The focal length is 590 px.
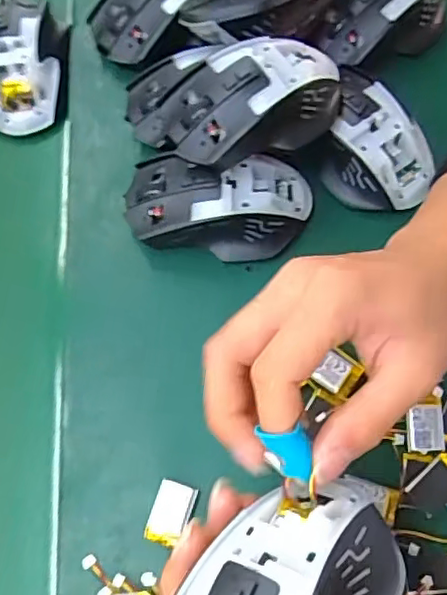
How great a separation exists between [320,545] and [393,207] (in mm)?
248

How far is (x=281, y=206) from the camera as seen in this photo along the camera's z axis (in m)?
0.37

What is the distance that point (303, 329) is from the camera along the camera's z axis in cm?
22.6

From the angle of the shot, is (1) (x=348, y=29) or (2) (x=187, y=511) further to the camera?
(1) (x=348, y=29)

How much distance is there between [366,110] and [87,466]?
277mm

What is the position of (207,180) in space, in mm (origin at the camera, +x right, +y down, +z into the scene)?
(-9, -71, 364)

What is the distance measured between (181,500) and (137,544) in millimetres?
33

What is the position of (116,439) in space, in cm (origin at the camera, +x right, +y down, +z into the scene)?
(-6.2, 8.3, 35.2)

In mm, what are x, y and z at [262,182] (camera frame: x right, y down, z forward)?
(26, -74, 384)

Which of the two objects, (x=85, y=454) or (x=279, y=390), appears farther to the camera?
(x=85, y=454)

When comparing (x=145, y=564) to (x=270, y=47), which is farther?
(x=270, y=47)

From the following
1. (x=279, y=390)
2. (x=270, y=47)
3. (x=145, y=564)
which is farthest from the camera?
(x=270, y=47)

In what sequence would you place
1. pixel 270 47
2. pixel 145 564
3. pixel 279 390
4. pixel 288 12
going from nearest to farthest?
pixel 279 390 < pixel 145 564 < pixel 270 47 < pixel 288 12

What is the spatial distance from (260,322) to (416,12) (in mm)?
308

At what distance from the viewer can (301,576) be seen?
0.643 ft

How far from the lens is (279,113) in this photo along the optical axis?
351mm

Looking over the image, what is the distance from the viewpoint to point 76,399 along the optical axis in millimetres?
360

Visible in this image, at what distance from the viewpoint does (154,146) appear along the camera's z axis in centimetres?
40.5

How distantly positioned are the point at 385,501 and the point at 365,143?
220mm

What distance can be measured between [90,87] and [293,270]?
0.28 metres

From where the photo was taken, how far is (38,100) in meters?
0.44

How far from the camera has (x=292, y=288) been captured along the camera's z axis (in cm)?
24.2

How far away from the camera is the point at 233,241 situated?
37.5 cm
